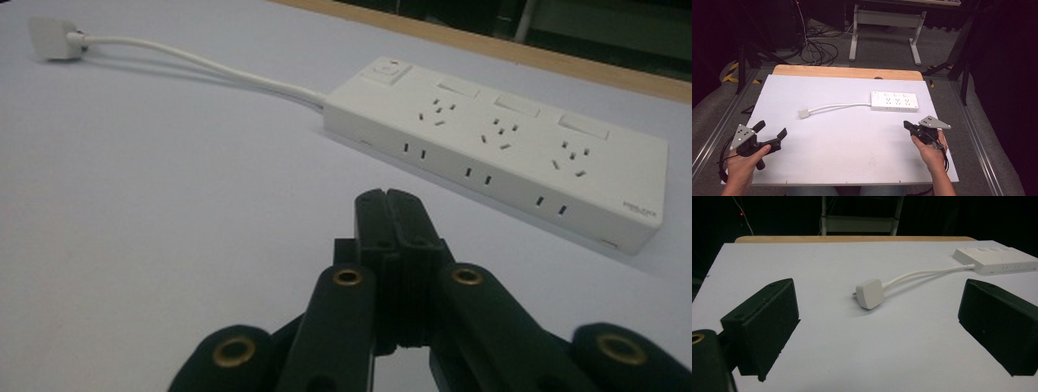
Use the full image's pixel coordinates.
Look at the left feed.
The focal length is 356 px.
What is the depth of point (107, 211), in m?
0.21
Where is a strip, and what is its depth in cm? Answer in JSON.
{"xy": [498, 139], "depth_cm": 22.2}
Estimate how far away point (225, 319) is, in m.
0.17
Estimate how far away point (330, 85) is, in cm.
31.4
